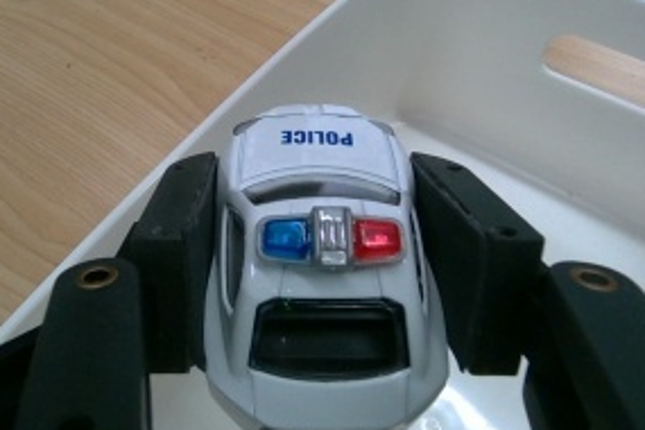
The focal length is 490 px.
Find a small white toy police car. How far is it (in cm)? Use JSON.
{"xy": [327, 351], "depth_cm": 7.3}
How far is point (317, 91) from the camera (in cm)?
18.5
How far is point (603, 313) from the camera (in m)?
0.060
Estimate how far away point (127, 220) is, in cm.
12.5
